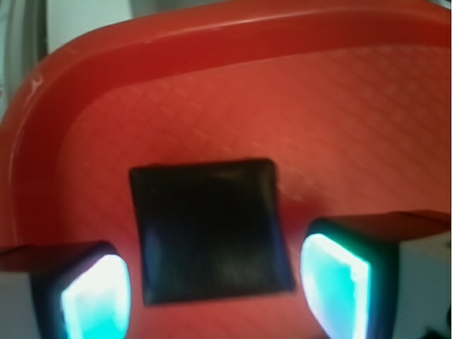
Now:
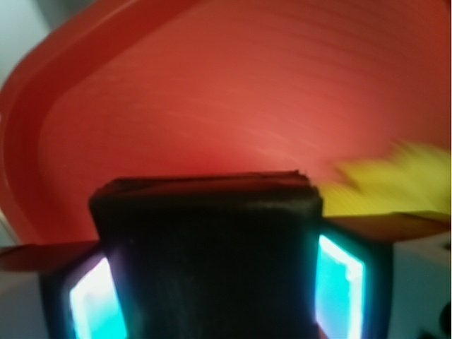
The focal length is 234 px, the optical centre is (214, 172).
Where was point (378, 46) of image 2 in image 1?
out of view
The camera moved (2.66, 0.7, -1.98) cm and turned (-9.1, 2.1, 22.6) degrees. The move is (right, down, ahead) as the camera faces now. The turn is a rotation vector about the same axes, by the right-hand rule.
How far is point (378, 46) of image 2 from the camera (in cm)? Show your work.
Match in image 1: out of view, so can't triangulate
Depth ≈ 10.8 cm
